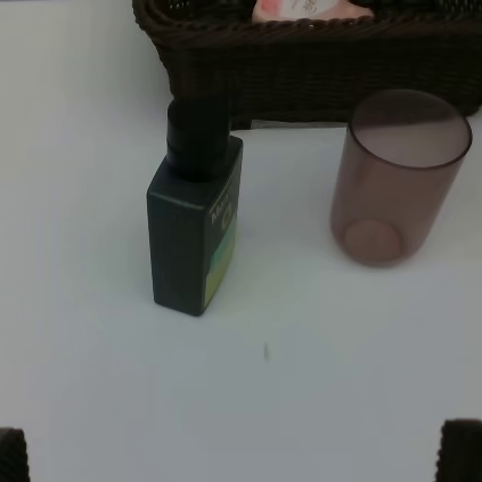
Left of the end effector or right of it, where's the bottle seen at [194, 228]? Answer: Left
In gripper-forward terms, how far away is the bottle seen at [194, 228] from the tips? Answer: 0.230 m
